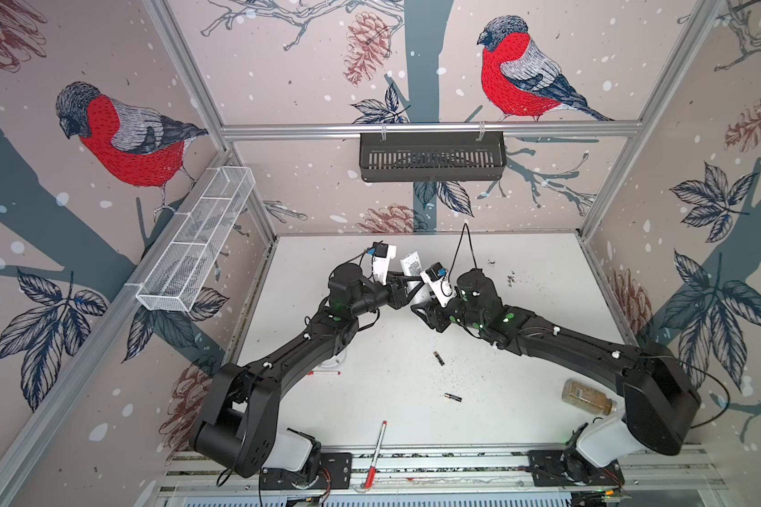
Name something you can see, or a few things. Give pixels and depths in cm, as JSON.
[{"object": "black hanging basket shelf", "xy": [385, 155], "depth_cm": 97.8}, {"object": "white wire mesh shelf", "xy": [215, 212], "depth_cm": 88.8}]
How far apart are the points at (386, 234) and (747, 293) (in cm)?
101.3
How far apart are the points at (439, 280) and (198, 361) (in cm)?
69.5
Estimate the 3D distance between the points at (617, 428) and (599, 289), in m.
0.654
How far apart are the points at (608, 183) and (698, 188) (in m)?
0.349
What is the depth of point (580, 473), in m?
0.644
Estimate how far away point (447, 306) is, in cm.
72.4
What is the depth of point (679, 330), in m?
0.823
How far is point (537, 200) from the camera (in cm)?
118.9
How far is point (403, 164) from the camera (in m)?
1.099
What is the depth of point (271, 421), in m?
0.455
